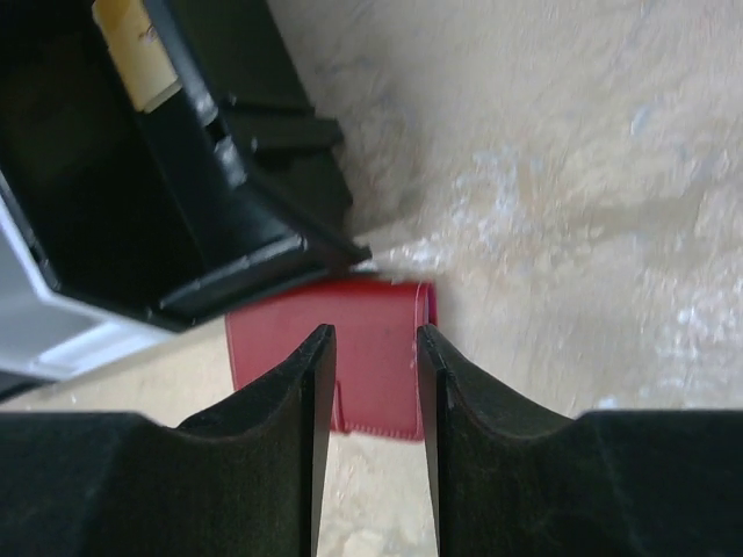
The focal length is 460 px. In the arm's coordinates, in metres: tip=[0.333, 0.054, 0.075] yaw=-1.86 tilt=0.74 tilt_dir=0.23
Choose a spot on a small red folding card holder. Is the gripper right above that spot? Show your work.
Small red folding card holder: pixel (377, 316)
Spot straight below the gripper: (423, 294)
Error right in the image: about -0.019 m
Error up in the image: about -0.011 m
Image right, in the arm's axes = (cos(yaw), sin(yaw)) = (cos(-1.86), sin(-1.86)) = (-0.285, -0.958)
Image up, in the arm's axes = (-sin(yaw), cos(yaw)) = (0.958, -0.285)
Move = error right * image right + error up * image up = -0.019 * (-0.285, -0.958) + (-0.011) * (0.958, -0.285) = (-0.005, 0.021) m
New position = tip + move = (0.333, 0.054) + (-0.005, 0.021) = (0.328, 0.075) m
Distance to move = sqrt((-0.005)^2 + 0.021^2) = 0.022 m
Lined up (within 0.02 m)? 0.022 >= 0.02, so no
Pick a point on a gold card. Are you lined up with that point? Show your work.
Gold card: pixel (143, 64)
Spot straight below the gripper: (423, 294)
Error right in the image: about -0.147 m
Error up in the image: about 0.100 m
Image right, in the arm's axes = (cos(yaw), sin(yaw)) = (cos(-1.86), sin(-1.86)) = (-0.285, -0.958)
Image up, in the arm's axes = (-sin(yaw), cos(yaw)) = (0.958, -0.285)
Move = error right * image right + error up * image up = -0.147 * (-0.285, -0.958) + 0.100 * (0.958, -0.285) = (0.138, 0.112) m
New position = tip + move = (0.333, 0.054) + (0.138, 0.112) = (0.471, 0.166) m
Distance to move = sqrt(0.138^2 + 0.112^2) = 0.178 m
Lined up (within 0.02 m)? 0.178 >= 0.02, so no
